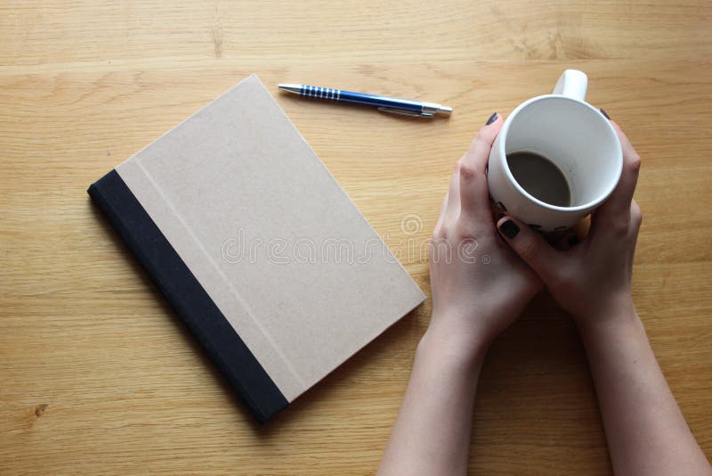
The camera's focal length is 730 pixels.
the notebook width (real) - 17.8 centimetres
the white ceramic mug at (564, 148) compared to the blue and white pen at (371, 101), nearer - the white ceramic mug
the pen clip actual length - 4.5 centimetres
